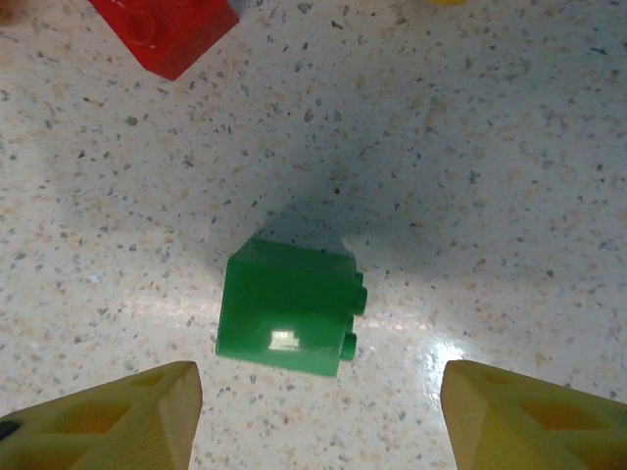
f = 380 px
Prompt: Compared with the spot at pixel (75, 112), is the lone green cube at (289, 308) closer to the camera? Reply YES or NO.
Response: YES

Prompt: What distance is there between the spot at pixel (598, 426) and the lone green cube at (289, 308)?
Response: Estimated: 7.5 cm.

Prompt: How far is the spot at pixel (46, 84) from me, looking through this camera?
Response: Roughly 13.3 cm.

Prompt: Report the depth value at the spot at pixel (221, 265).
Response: Estimated at 14.3 cm.

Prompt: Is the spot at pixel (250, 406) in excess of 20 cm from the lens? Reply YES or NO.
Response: NO

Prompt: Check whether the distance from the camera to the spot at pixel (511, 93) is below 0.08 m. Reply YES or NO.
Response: NO

